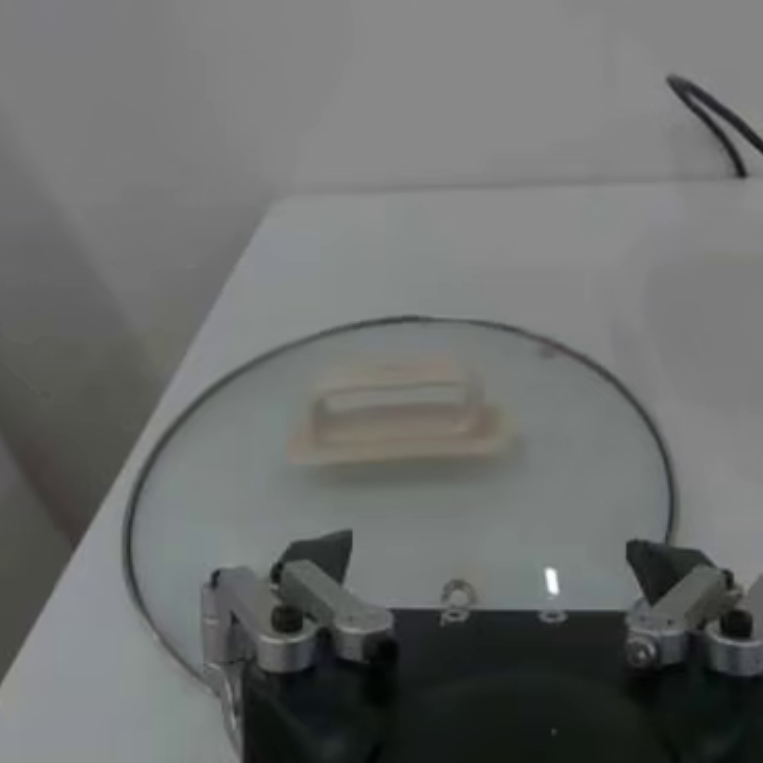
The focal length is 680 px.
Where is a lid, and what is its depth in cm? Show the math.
Pixel: (519, 502)
Opposite edges: (126, 520), (659, 440)
Apparent span = √((659 − 126)² + (520 − 440)²) = 539 px
True span ≈ 28.5 cm
Depth = focal length × true span / apparent span = 680 × 28.5 / 539 = 36.0 cm
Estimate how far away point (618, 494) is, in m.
0.348
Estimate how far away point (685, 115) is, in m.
0.618
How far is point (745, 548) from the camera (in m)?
0.325
